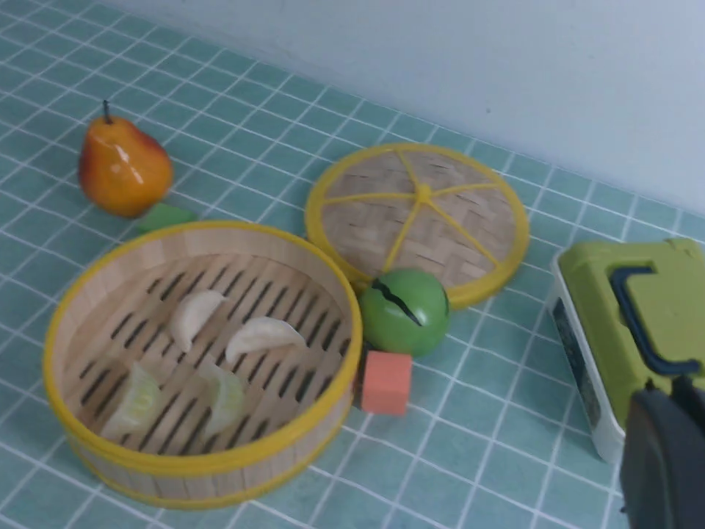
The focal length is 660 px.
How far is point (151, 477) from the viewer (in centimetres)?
44.4

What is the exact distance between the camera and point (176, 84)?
83.2cm

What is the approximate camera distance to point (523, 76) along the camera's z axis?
2.340ft

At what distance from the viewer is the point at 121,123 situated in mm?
629

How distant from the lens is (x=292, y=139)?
30.27 inches

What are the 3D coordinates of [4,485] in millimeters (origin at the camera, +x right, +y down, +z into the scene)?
(-241, 154, 483)

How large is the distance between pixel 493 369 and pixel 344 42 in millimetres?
443

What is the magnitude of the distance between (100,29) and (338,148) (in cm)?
38.4

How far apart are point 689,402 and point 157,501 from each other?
0.440 meters

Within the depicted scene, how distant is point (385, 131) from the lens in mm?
789

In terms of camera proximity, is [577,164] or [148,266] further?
[577,164]

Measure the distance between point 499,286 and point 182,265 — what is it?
28.6 centimetres

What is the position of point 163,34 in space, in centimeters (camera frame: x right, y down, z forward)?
(-24.6, -30.2, 90.7)

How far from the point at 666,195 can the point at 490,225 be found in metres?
0.229

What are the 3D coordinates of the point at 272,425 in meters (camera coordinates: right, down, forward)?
(-0.058, 0.117, 0.489)

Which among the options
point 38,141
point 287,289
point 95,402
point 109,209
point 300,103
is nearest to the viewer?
point 95,402

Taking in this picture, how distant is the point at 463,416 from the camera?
1.751 ft

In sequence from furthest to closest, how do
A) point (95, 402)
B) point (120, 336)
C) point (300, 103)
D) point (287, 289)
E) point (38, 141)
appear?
point (300, 103) > point (38, 141) > point (287, 289) > point (120, 336) > point (95, 402)

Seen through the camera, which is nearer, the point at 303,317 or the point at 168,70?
the point at 303,317

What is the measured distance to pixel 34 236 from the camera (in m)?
0.652

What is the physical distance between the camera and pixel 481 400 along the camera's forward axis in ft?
1.790

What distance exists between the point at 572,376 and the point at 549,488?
4.33 inches

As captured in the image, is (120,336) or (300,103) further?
(300,103)
